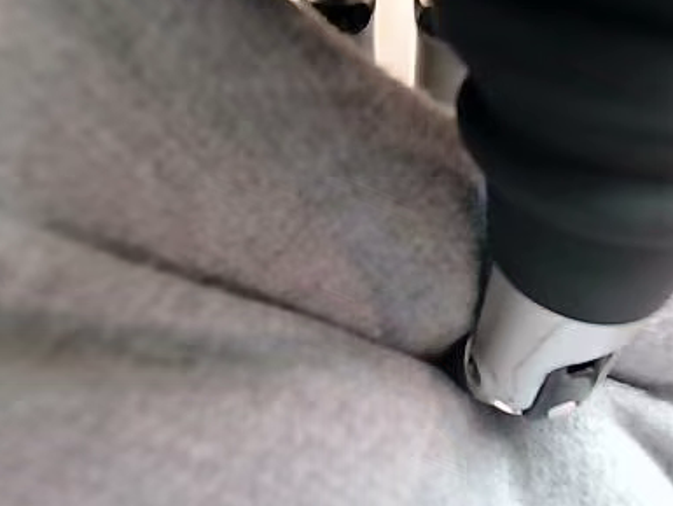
What distance separates the surface at [126, 154] from the camera?
(1) 12.0 cm
(2) 8.0 cm
2
Of the surface at [635, 163] and the surface at [196, 221], which one is farther from the camera?
(1) the surface at [196, 221]
(2) the surface at [635, 163]
1
how far away is the surface at [65, 63] from the surface at [196, 221]
(1) 2.6 cm
(2) 5.1 cm
(3) 10.1 cm
1
Tell me the distance between the surface at [126, 154] and the surface at [635, 163].
(1) 4.1 cm
(2) 6.7 cm
(3) 2.6 cm
2
I want to know how far the surface at [65, 63] is from the camera.
(1) 4.2 cm
(2) 7.8 cm
2
Can you tell how far the surface at [591, 286] is from the camera?
(1) 59.1 cm
(2) 14.4 cm
(3) 29.2 cm
(4) 7.1 cm
4
How far apart are the surface at [507, 354] and the surface at [591, 286] in real space, point to point?
1.6 cm
